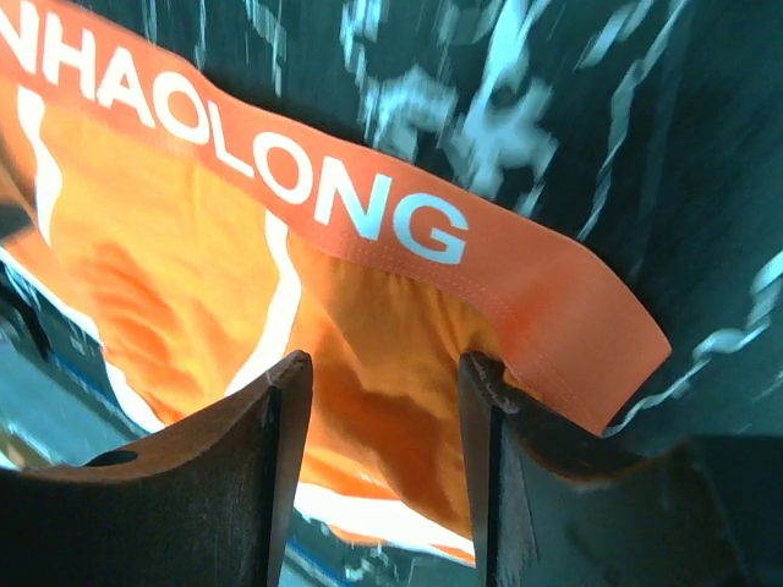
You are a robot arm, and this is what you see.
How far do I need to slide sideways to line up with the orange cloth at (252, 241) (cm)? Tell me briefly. From here, 4.0 cm left.
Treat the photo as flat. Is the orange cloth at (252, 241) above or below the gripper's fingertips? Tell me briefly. In the photo, the orange cloth at (252, 241) is above the gripper's fingertips.
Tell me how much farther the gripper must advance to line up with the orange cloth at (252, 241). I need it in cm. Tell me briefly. 3.5 cm along the approach axis.
